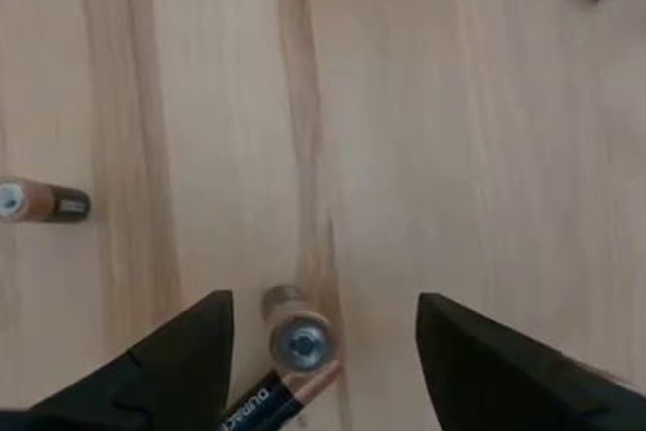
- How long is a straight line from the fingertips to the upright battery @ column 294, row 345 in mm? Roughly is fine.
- 14 mm
